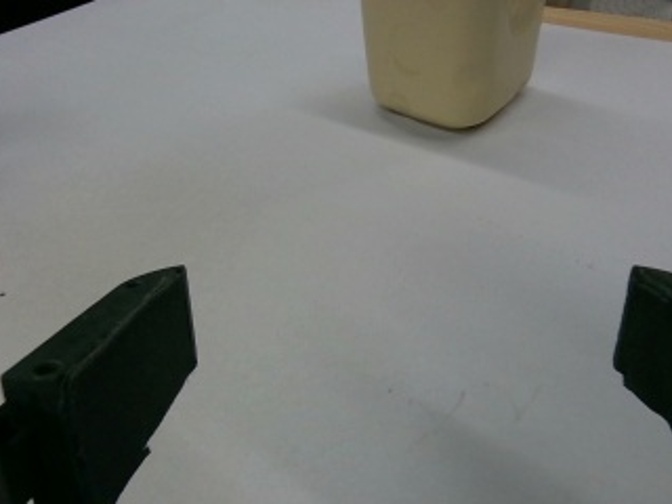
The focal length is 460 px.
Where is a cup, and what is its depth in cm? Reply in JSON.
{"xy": [450, 57], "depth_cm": 22.6}
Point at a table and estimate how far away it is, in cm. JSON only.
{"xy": [234, 211], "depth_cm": 23.4}
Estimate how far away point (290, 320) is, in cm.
18.1
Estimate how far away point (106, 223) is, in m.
0.24
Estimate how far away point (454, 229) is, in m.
0.21
